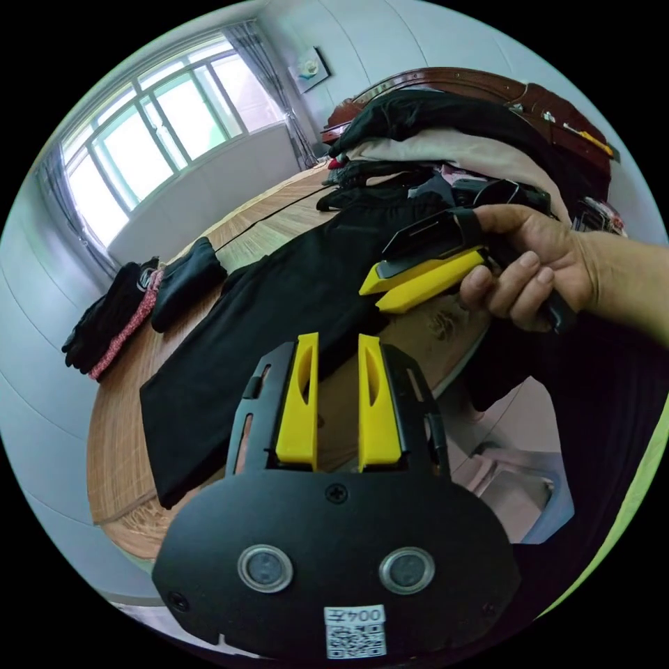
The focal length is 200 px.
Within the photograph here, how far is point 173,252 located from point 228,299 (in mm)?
3100

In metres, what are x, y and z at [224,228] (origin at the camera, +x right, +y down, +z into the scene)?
(-0.876, -0.879, 1.240)

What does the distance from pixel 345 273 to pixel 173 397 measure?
1.435ft

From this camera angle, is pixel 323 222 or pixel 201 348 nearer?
pixel 201 348

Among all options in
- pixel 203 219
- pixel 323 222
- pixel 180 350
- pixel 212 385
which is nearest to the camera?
pixel 212 385

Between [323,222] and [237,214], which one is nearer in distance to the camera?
[323,222]

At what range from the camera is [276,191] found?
1.421 metres

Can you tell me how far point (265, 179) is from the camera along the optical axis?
2.330 metres

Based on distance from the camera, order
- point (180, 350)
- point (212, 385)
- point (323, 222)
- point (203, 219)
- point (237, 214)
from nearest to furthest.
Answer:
1. point (212, 385)
2. point (180, 350)
3. point (323, 222)
4. point (237, 214)
5. point (203, 219)

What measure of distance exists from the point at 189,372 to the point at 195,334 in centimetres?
11.0

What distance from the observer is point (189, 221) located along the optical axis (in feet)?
6.865

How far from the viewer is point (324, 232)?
0.505 meters

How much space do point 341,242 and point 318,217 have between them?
13.31 inches

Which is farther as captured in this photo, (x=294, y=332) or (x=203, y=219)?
(x=203, y=219)

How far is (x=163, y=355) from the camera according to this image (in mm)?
488

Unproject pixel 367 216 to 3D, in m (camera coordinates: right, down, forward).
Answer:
(0.089, -0.353, 0.490)

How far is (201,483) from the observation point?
0.211 m

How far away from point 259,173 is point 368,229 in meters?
3.173

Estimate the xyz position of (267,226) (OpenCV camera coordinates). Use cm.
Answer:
(-31.7, -52.8, 79.1)

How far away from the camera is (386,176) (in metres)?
0.668

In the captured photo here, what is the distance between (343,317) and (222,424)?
24.7 cm

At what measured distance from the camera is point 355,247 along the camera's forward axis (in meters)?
0.397

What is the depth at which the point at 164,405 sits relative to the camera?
31.2 cm
